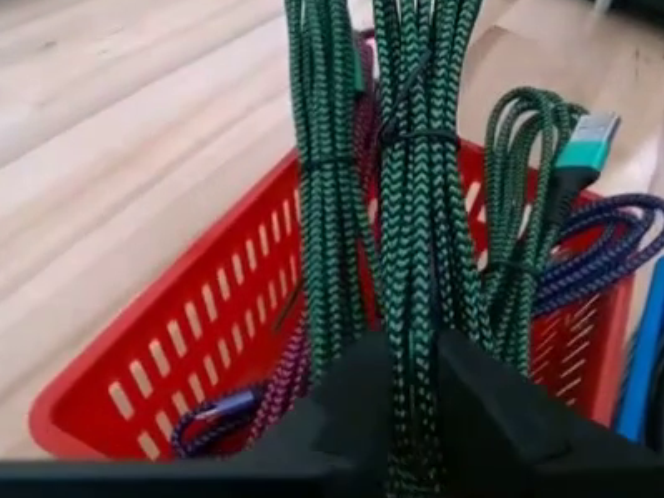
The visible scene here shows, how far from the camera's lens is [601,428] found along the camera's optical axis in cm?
6.3

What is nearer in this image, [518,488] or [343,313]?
[518,488]

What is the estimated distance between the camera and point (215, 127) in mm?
277

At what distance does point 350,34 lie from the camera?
0.524 ft

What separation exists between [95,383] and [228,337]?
52mm

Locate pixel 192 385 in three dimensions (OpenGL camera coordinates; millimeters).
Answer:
(-40, -40, -158)

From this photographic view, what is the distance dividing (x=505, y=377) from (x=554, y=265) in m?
0.092

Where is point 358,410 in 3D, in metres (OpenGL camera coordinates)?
(0.004, -0.021, -0.070)

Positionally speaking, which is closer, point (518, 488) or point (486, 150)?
point (518, 488)

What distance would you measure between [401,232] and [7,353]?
147mm

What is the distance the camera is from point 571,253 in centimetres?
16.6

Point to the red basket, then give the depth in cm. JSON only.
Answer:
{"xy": [197, 358], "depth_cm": 15.6}

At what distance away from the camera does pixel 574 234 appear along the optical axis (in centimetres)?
16.7

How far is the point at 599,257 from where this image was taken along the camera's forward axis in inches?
6.19

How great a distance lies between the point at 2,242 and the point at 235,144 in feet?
0.356

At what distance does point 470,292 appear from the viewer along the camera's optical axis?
10.6cm

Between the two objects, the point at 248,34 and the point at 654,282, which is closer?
the point at 654,282

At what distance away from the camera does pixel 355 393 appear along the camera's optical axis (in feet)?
0.246
